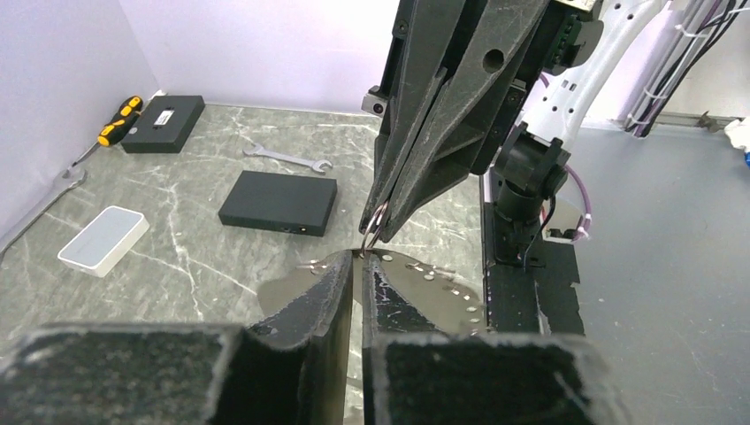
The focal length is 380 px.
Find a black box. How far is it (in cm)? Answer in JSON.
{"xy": [279, 203], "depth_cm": 57.7}
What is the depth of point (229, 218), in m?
0.566
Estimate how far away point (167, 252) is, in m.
0.549
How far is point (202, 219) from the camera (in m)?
0.590
